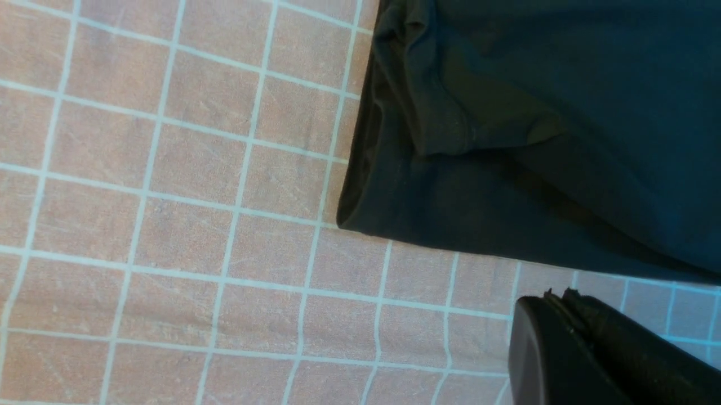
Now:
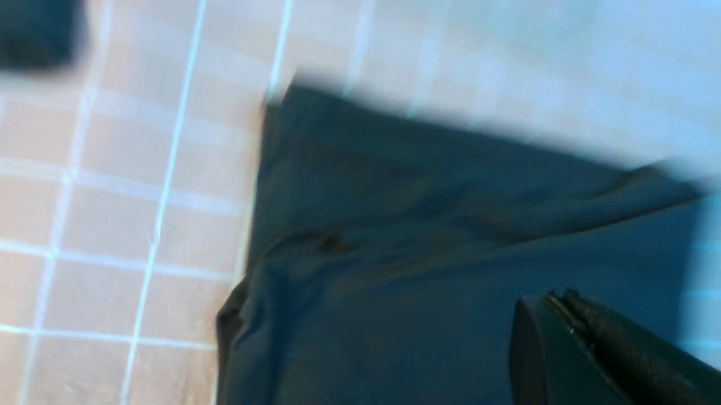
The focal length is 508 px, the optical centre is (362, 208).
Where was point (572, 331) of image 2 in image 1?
on the gripper
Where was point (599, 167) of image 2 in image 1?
out of view
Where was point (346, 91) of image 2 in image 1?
out of view
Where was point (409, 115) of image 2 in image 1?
out of view
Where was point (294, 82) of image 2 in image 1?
out of view
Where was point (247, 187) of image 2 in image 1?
out of view
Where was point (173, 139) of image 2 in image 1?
out of view
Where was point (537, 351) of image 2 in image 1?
on the gripper
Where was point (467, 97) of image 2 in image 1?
out of view
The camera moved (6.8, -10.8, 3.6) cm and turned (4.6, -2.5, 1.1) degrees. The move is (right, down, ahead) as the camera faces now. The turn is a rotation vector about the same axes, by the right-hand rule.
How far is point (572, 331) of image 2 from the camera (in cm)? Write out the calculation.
In image 1: it moves with the camera, so can't triangulate
Depth by eye: about 10.0 cm
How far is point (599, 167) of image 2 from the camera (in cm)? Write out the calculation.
In image 1: out of view, so can't triangulate
Depth by eye: about 34.4 cm
